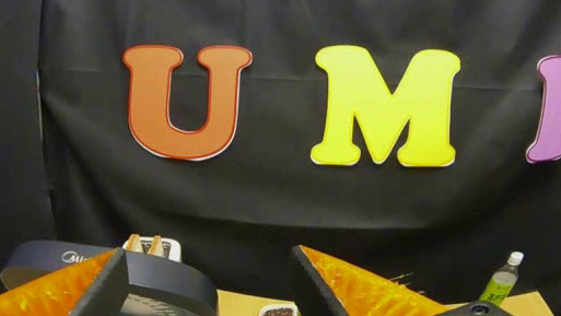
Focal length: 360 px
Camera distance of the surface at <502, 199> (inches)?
roughly 28.0 inches
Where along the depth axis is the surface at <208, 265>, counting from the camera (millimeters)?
roughly 814 millimeters
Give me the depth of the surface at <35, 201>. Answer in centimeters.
roughly 77.8 centimeters
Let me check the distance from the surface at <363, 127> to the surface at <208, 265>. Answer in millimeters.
roughly 517 millimeters
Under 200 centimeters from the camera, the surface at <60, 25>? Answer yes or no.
yes
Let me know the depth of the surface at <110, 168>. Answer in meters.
roughly 0.810 meters
